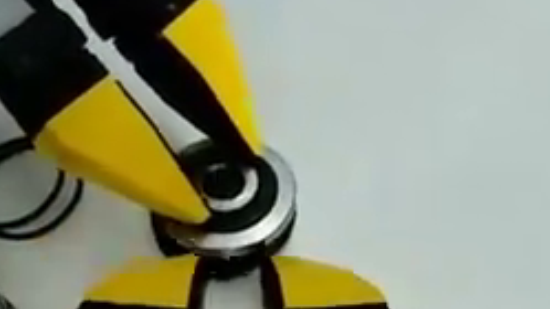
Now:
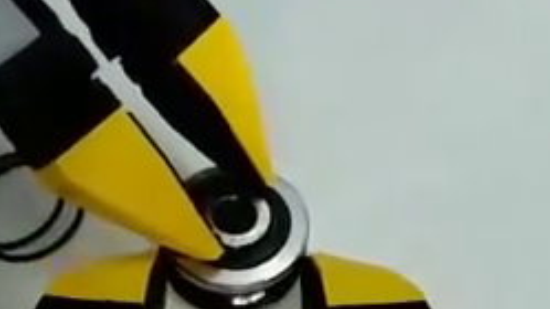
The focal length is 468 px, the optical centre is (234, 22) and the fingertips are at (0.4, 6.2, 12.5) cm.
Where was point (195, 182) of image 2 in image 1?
[187, 154]
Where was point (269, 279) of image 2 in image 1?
[256, 243]
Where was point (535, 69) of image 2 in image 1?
[527, 44]
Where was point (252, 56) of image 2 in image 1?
[240, 36]
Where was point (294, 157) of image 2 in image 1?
[283, 132]
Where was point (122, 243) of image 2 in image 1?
[122, 216]
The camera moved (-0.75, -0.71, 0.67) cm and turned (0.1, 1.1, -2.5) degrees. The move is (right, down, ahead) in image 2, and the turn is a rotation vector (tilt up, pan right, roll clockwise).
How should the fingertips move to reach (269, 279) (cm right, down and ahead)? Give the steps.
Same point in image 1: (256, 243)
Lens distortion: too large to triangulate
Depth by eye ~ 10.8 cm
Right of the camera ~ 0.9 cm
Down from the camera ~ 6.7 cm
Offset = (right, down, depth) - fingertips = (0.9, 6.7, 10.8) - (0.4, 6.2, 12.5) = (0.5, 0.5, -1.7) cm
Would the fingertips close on that exact spot? yes
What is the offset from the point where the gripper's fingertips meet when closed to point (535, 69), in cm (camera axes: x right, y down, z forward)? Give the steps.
Same point in image 1: (527, 44)
Lens distortion: too large to triangulate
Depth by eye ~ 20.6 cm
Right of the camera ~ 15.6 cm
Down from the camera ~ 2.4 cm
Offset = (right, down, depth) - fingertips = (15.6, 2.4, 20.6) - (0.4, 6.2, 12.5) = (15.2, -3.8, 8.1) cm
Would the fingertips close on that exact spot? no
